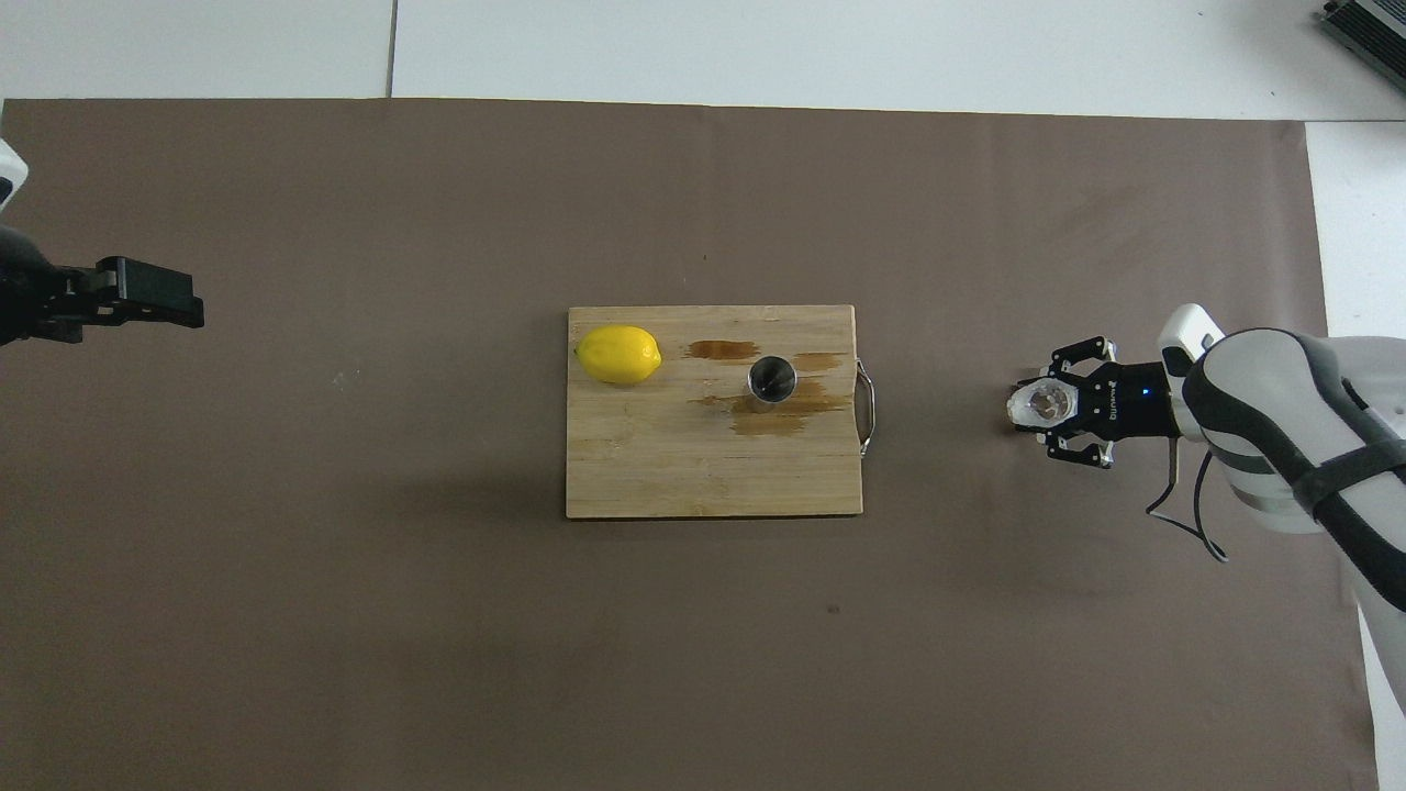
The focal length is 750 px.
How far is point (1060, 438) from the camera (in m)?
0.823
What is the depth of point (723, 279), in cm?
89.8
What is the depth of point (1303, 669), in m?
0.851
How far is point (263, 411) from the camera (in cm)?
86.7
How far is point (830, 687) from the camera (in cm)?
84.4
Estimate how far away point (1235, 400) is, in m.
0.553
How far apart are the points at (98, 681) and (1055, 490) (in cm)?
108.8
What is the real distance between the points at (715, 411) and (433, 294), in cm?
36.3
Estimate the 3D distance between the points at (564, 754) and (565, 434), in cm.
35.0
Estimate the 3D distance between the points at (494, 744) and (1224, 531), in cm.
85.3
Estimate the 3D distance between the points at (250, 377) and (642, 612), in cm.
53.1
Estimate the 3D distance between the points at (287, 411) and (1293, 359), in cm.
96.1
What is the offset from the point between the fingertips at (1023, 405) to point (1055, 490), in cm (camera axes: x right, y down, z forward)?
3.4, 9.7, -0.6
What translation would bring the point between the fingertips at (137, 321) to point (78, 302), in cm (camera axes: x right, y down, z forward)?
3.6, -0.2, -9.7
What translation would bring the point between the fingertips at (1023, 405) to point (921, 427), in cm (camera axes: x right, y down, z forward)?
-11.6, 2.6, 0.8
